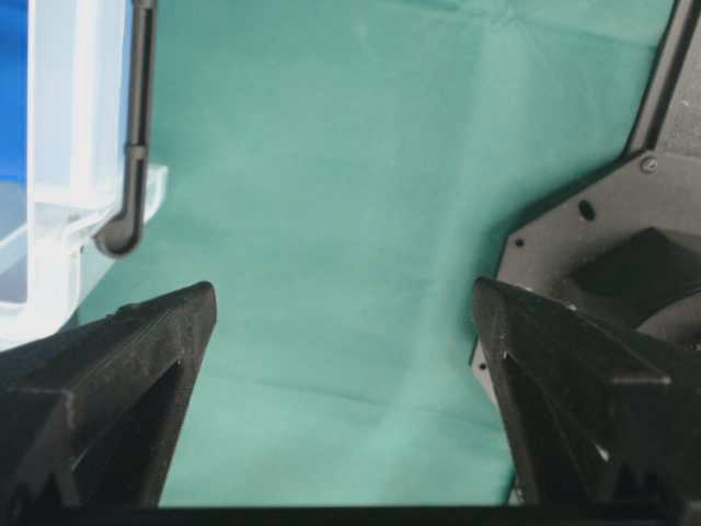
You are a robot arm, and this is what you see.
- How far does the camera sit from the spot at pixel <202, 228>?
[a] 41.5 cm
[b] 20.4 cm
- a
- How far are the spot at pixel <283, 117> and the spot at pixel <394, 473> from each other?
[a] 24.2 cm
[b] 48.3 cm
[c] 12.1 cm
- a
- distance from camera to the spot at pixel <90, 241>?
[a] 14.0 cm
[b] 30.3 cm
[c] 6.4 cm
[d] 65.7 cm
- b
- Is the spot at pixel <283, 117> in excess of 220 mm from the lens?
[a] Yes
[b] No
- a
